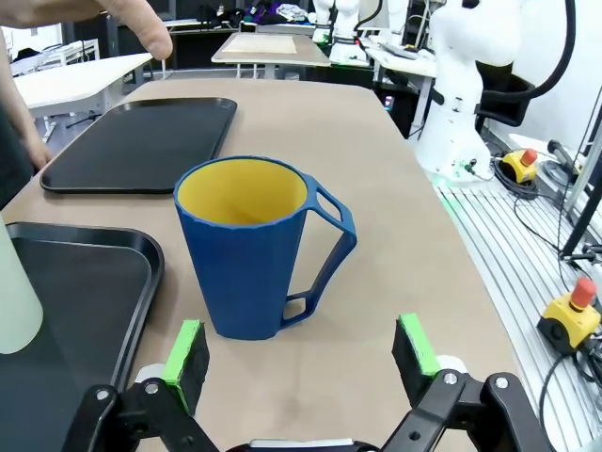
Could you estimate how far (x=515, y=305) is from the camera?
462mm

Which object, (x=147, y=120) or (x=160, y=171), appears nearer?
(x=160, y=171)

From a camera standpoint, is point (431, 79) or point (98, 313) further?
point (431, 79)

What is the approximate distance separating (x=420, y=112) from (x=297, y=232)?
196.0cm

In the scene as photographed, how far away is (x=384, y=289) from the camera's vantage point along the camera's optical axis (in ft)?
0.966

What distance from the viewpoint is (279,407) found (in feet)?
0.671

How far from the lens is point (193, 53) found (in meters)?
3.931

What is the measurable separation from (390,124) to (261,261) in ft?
1.725

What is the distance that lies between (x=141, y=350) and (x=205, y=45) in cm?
457.5

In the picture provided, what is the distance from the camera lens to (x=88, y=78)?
35.70 inches

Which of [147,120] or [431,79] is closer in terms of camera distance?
[147,120]

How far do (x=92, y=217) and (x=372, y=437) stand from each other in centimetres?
35.4

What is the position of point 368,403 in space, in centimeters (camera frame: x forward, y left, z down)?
(21.0, -4.6, 11.8)

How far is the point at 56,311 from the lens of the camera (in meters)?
0.234

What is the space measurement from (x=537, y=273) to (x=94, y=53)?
174.31 inches

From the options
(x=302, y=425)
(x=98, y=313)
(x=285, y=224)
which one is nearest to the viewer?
(x=285, y=224)

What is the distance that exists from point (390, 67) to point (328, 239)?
1601mm

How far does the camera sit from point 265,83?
781 millimetres

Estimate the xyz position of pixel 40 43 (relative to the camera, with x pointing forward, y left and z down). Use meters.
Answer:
(3.303, 3.744, -2.707)

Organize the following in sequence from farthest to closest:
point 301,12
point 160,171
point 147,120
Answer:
point 301,12
point 147,120
point 160,171

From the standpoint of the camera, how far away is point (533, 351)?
39.1cm

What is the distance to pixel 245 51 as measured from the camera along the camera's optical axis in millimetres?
1672

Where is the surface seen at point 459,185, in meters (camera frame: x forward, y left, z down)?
(0.720, -0.365, -0.107)
